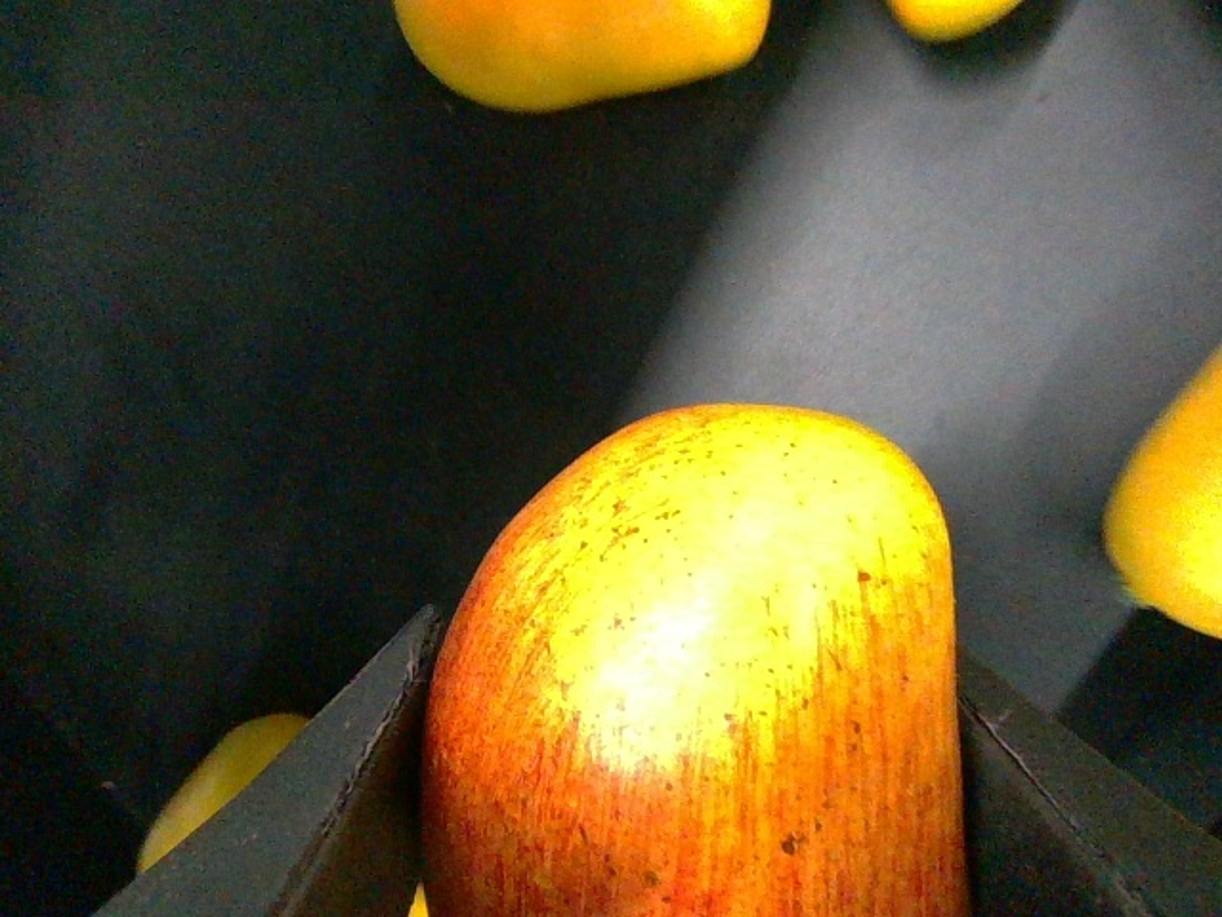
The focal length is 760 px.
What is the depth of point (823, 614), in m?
0.070
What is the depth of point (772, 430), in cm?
8.3
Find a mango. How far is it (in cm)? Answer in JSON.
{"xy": [699, 652], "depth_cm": 6.8}
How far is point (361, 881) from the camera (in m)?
0.070
